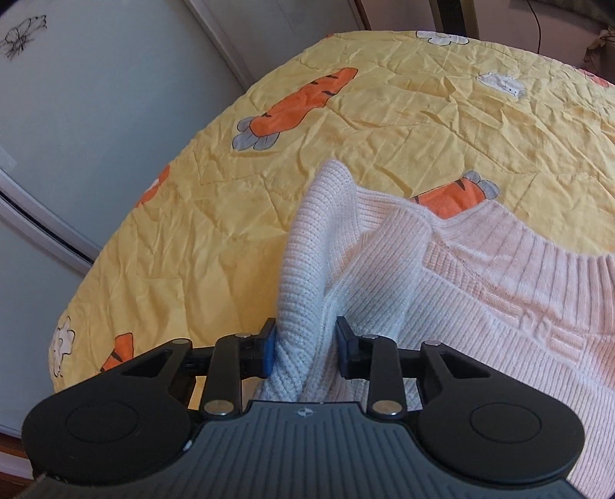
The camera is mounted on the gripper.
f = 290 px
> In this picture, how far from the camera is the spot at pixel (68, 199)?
53.6 centimeters
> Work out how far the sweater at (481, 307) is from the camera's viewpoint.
15.2 centimeters
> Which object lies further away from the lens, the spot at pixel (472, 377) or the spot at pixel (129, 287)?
the spot at pixel (129, 287)
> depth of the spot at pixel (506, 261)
16.2 centimeters
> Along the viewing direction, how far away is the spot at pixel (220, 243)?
27.8 centimeters
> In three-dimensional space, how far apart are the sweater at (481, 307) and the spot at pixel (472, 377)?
10.3 centimeters
